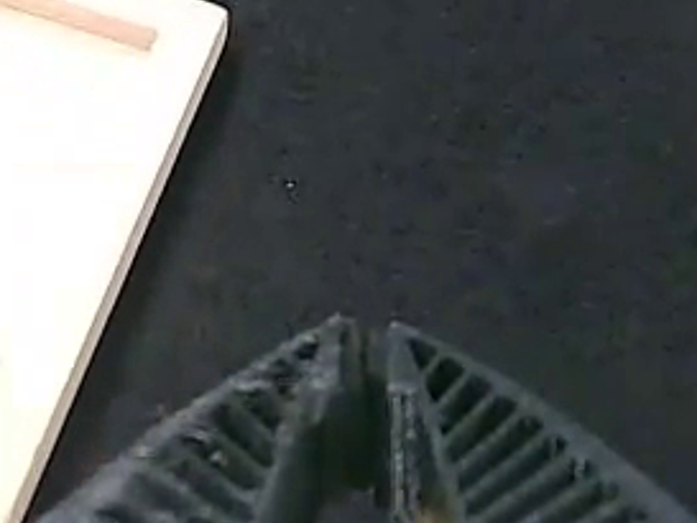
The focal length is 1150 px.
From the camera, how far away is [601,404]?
0.195 metres

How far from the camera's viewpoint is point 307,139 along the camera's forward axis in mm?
212

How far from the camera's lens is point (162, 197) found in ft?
0.667

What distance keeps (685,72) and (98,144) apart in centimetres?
11.7

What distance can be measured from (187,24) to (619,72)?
0.086 m

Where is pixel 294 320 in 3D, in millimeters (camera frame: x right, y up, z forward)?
(-9, -10, 195)

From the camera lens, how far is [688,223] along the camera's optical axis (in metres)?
0.213

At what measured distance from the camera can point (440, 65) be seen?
223 mm

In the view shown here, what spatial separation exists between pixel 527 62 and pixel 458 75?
0.050 feet

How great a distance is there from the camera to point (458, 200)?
0.688 ft

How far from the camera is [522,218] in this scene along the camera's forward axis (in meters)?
0.210

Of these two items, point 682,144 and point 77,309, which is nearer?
point 77,309

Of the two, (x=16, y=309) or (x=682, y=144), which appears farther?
(x=682, y=144)

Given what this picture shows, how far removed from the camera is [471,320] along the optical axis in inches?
7.83

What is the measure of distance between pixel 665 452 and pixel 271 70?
0.100 m

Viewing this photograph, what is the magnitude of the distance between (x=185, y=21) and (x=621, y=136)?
86 mm

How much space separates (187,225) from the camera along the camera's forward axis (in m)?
0.201

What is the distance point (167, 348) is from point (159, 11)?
6.6 cm

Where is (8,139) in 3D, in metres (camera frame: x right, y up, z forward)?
(-0.057, 0.021, 0.203)

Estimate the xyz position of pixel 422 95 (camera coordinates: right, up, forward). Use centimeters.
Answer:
(1.4, 3.2, 21.9)
